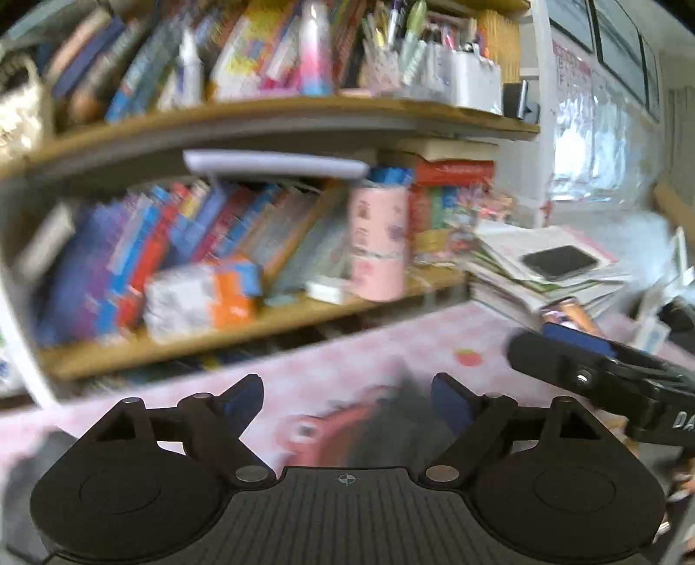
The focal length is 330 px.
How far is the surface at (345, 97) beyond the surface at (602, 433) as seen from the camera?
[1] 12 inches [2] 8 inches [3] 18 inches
[1]
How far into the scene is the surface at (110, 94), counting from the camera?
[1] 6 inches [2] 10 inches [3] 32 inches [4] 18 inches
[2]
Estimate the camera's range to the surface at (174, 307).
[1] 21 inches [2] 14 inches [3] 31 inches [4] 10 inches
[2]
